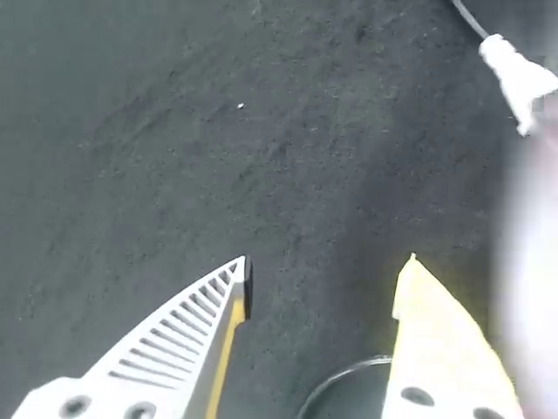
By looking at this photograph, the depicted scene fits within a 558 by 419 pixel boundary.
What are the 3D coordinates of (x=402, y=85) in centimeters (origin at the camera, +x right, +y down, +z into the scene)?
(5.7, -5.7, 18.2)

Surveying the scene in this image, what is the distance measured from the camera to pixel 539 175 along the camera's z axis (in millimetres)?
159

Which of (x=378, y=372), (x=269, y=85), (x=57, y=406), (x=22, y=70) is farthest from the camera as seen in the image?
(x=22, y=70)

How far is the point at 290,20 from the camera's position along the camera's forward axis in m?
0.21

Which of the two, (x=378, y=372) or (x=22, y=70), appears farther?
(x=22, y=70)

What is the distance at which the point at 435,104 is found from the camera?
176 mm

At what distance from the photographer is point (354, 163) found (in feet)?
0.60

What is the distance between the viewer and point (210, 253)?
0.19m

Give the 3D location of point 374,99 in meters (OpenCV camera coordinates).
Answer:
(0.045, -0.051, 0.185)

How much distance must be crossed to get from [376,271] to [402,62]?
0.10 metres

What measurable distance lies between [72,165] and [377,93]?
17.4 cm

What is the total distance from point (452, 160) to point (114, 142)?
0.580 feet

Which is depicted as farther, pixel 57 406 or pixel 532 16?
pixel 532 16

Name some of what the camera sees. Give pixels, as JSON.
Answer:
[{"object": "plug", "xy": [518, 78]}]

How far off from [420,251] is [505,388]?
3.61 inches

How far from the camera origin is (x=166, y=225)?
8.01 inches

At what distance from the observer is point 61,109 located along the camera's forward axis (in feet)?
0.79

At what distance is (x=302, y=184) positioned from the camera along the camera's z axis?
18.7 centimetres
